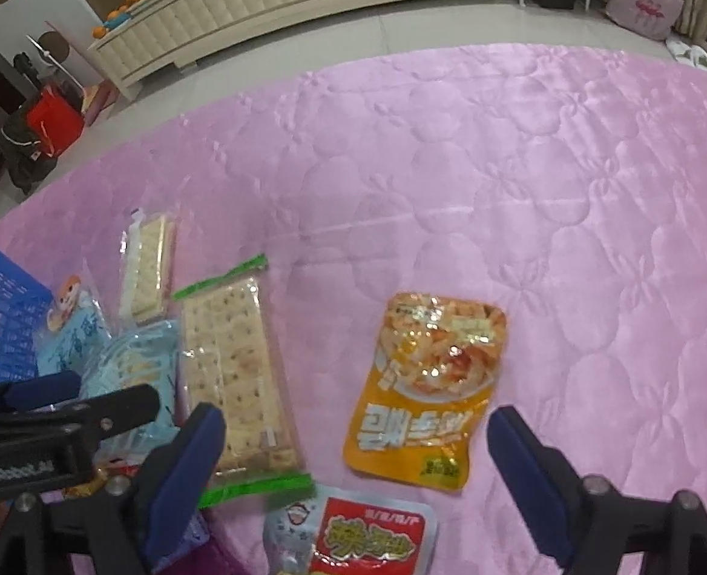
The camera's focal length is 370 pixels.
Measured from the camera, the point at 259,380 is 16.6 centimetres away.
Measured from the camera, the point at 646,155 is 16.3 centimetres away.
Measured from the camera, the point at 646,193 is 15.5 centimetres away.
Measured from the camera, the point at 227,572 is 13.1 centimetres away.
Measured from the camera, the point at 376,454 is 14.3 centimetres away.
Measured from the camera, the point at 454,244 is 17.3 centimetres away.
